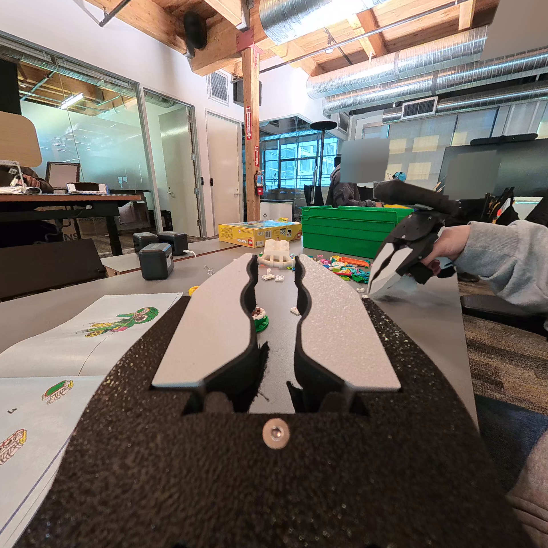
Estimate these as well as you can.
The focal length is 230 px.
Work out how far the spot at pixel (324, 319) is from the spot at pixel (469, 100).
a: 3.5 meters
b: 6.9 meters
b
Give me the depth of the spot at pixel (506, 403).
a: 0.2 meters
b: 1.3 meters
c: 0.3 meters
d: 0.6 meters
c
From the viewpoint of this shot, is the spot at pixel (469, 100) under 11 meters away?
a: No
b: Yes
b
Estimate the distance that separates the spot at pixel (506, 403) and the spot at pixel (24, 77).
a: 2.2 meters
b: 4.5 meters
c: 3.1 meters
b
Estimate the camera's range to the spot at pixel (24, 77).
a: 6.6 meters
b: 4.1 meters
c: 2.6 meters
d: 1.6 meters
c
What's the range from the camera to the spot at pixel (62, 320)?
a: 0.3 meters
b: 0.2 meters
a
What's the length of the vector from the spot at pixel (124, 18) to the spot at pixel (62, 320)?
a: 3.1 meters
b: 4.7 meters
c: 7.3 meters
b
